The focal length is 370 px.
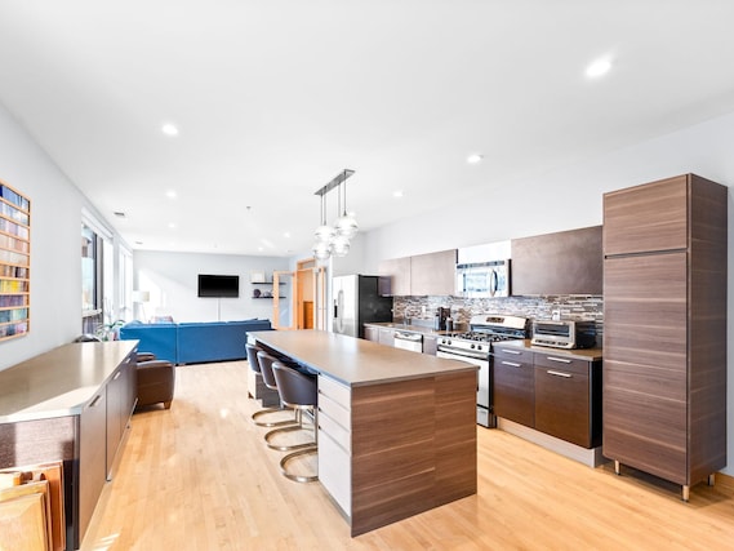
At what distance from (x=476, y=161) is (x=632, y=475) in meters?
2.83

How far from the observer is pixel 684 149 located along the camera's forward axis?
9.84 ft

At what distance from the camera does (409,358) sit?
9.20 ft

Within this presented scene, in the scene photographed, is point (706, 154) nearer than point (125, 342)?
Yes

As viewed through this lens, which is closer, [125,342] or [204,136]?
[204,136]

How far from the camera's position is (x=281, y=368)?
2698mm

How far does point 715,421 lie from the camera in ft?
8.77

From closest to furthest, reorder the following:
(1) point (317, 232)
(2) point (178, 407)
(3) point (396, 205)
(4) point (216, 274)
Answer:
(1) point (317, 232) → (2) point (178, 407) → (3) point (396, 205) → (4) point (216, 274)

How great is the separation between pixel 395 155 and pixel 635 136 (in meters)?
1.91

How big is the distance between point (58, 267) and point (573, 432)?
4.78 metres

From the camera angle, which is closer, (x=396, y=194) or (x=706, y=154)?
(x=706, y=154)

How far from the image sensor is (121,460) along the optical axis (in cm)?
291

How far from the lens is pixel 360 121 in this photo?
2696mm

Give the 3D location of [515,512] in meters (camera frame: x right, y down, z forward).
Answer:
(0.91, 1.46, 2.33)

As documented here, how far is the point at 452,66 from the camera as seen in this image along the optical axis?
2080 millimetres

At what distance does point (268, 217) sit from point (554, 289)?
13.7 feet

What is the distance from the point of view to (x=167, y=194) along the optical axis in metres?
4.52

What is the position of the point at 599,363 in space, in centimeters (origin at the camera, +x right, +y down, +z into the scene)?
(183, 69, 304)

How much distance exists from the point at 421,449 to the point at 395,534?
467 mm

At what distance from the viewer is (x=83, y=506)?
1791 millimetres

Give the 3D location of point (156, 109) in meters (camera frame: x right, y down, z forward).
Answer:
(-1.42, -1.12, 2.45)

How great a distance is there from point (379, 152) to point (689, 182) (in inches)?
85.4

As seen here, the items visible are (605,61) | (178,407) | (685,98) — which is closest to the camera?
(605,61)
